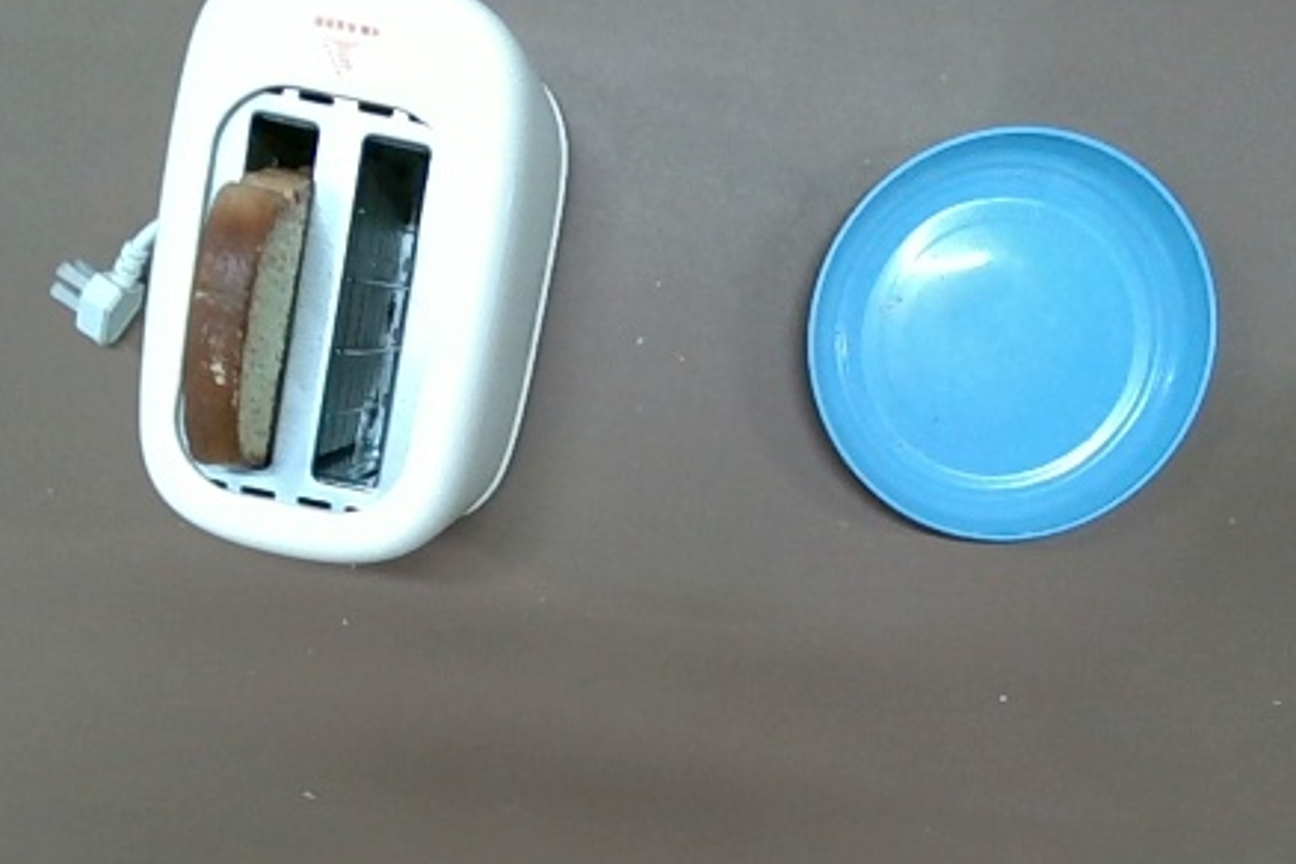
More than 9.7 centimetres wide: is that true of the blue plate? Yes.
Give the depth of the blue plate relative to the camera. 56.4 centimetres.
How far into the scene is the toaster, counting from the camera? 40.5 centimetres.
